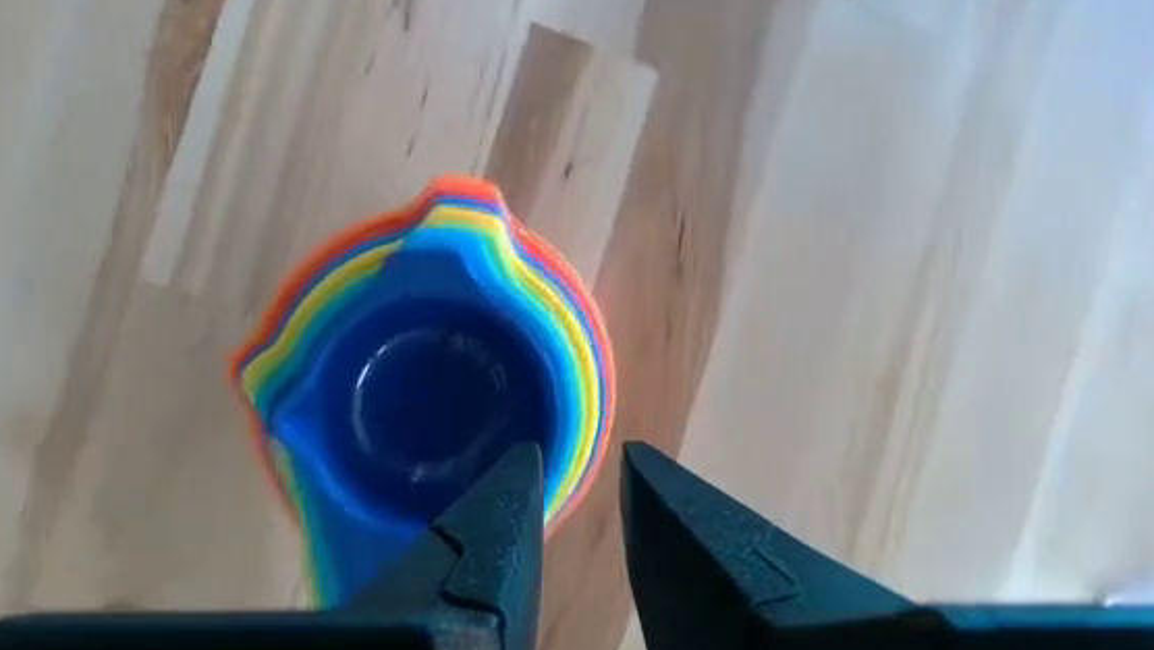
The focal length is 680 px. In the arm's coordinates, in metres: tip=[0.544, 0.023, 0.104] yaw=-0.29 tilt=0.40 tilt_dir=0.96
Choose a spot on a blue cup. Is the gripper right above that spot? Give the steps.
Blue cup: pixel (405, 403)
Spot straight below the gripper: (550, 443)
Offset right in the picture ≈ -0.032 m
Offset up in the picture ≈ 0.008 m
Picture right, in the arm's axes = (cos(yaw), sin(yaw)) = (cos(-0.29), sin(-0.29)) = (0.958, -0.286)
Picture up, in the arm's axes = (-sin(yaw), cos(yaw)) = (0.286, 0.958)
Move = offset right · picture right + offset up · picture up = -0.032 · (0.958, -0.286) + 0.008 · (0.286, 0.958) = (-0.028, 0.017) m
New position = tip + move = (0.544, 0.023) + (-0.028, 0.017) = (0.516, 0.040) m
Length of the move = √((-0.028)² + 0.017²) = 0.033 m
Lined up (within 0.02 m)? 0.033 ≥ 0.02, so no
